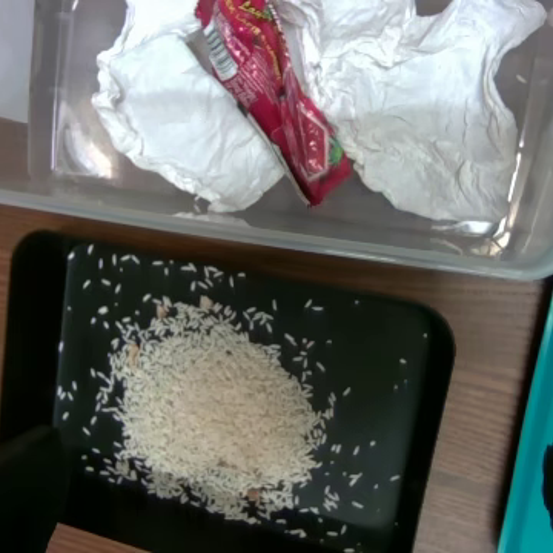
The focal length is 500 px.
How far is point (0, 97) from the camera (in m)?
0.291
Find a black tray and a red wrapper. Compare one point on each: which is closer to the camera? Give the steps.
Black tray: pixel (380, 331), depth ~ 30.2 cm
Red wrapper: pixel (243, 36), depth ~ 26.8 cm
Comparison: 26.8 < 30.2
Closer: red wrapper
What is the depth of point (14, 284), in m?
0.313
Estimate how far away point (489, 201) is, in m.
0.264
